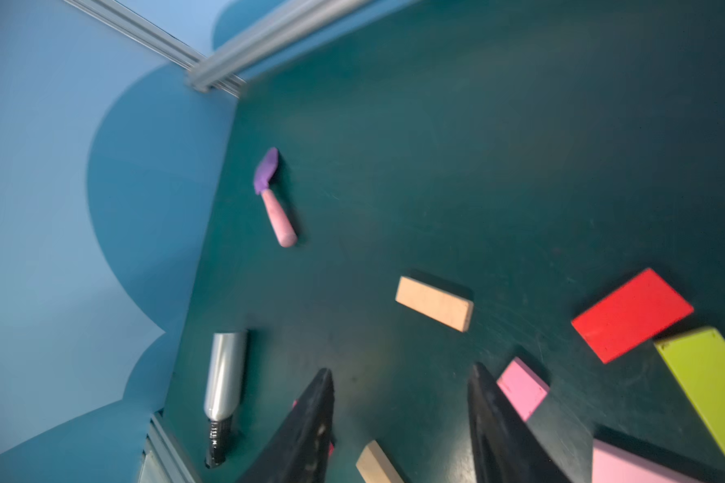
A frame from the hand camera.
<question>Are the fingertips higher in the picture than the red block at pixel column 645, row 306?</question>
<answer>no</answer>
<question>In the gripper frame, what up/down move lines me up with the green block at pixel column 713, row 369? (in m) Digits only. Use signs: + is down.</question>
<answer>0.052</answer>
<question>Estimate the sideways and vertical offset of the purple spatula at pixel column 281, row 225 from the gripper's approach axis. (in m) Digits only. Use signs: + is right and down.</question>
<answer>(-0.164, 0.098)</answer>
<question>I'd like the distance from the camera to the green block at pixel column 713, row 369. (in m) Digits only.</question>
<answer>0.156</answer>
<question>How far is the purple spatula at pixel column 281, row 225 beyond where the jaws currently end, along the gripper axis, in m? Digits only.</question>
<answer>0.307</answer>
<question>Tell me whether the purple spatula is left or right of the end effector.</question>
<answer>left</answer>
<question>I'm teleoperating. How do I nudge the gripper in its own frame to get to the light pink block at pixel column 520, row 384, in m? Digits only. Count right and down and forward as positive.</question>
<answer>(0.097, 0.107, 0.072)</answer>
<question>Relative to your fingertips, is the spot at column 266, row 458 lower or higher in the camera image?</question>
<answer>lower</answer>
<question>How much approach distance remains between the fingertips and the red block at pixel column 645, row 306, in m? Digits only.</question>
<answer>0.072</answer>
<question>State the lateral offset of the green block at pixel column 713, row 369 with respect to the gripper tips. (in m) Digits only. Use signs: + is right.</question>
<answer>0.183</answer>
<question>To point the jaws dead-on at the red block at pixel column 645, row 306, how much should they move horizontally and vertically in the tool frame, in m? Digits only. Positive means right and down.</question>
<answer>(0.163, 0.036)</answer>
